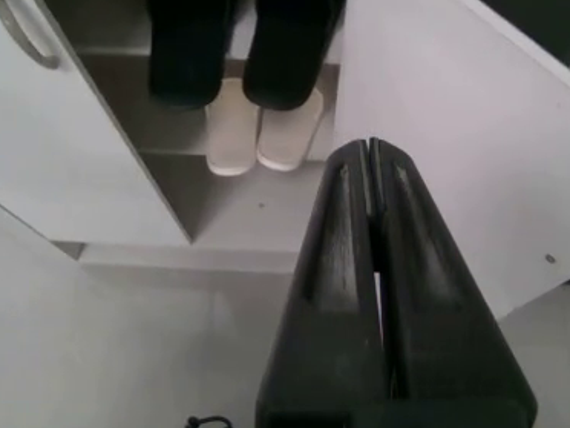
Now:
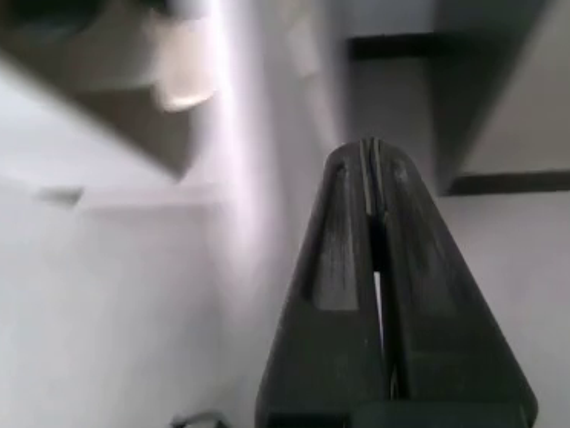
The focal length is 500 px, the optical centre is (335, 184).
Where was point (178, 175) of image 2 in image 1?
[191, 238]
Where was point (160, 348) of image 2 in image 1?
[143, 404]
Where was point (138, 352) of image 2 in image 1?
[121, 406]
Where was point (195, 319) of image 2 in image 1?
[181, 377]
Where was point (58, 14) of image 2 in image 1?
[188, 94]
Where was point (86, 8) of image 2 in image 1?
[208, 92]
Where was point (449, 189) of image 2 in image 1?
hidden
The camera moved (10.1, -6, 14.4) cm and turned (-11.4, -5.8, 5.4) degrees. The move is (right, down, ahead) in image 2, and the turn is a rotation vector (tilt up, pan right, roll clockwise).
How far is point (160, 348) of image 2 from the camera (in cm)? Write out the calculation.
Match in image 1: (143, 404)
Lens distortion: small
With the camera's turn undone = (143, 404) rotated by (11.4, 5.8, -5.4) degrees = (224, 302)
Disparity in x = 224 - 160 = 64 px
Pixels from centre = 224 - 335 = -111 px
Depth = (focal length * move right - pixels from centre * move ahead) / disparity = (500 * 10.1 - (-111) * 14.4) / 64 = (5050 - (-1598.4)) / 64 = 6648.4 / 64 = 103.9 cm
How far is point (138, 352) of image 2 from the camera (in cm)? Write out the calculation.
Match in image 1: (121, 406)
Lens distortion: small
With the camera's turn undone = (121, 406) rotated by (11.4, 5.8, -5.4) degrees = (205, 305)
Disparity in x = 205 - 138 = 67 px
Pixels from centre = 205 - 335 = -130 px
Depth = (focal length * move right - pixels from centre * move ahead) / disparity = (500 * 10.1 - (-130) * 14.4) / 67 = (5050 - (-1872)) / 67 = 6922 / 67 = 103.3 cm
